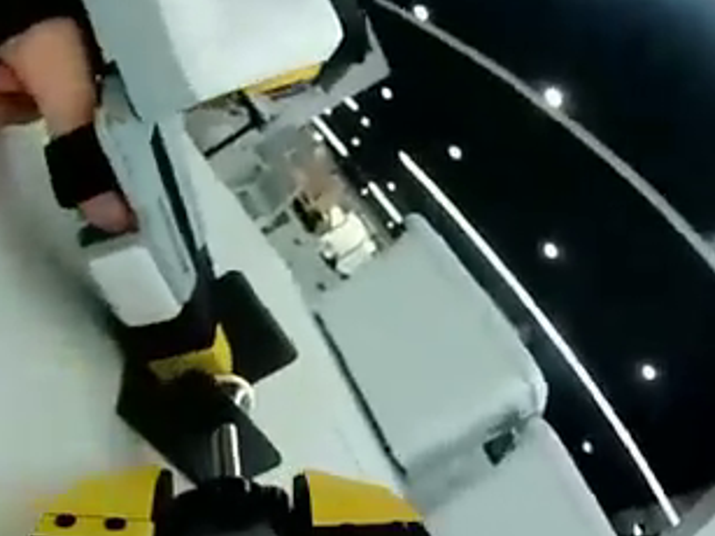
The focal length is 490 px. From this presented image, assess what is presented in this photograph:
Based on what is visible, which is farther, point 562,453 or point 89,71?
point 562,453

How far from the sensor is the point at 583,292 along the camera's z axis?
4.543 meters

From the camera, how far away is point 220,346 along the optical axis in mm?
174

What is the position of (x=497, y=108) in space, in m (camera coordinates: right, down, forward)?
(1.349, -1.422, 4.271)

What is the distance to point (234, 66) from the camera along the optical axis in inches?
4.64

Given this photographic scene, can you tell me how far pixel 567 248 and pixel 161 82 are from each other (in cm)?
481.7

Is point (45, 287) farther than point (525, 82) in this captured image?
No

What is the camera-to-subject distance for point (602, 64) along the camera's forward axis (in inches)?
108.65

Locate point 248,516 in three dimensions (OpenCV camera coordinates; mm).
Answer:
(-22, 56, 98)

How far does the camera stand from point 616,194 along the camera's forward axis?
351.5 centimetres

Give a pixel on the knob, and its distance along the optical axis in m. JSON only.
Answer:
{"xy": [229, 518], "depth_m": 0.097}

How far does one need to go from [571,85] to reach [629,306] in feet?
6.686

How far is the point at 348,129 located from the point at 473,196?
154.0 centimetres

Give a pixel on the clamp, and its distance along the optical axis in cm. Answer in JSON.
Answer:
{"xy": [199, 374], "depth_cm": 15.9}

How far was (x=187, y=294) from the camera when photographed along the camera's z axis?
0.151 m

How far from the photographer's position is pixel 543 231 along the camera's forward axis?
464.7 cm

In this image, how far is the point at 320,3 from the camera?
12.4 centimetres

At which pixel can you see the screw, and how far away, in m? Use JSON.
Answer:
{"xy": [229, 434], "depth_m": 0.139}

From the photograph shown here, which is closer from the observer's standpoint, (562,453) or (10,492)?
(10,492)

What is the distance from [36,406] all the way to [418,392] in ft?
2.493
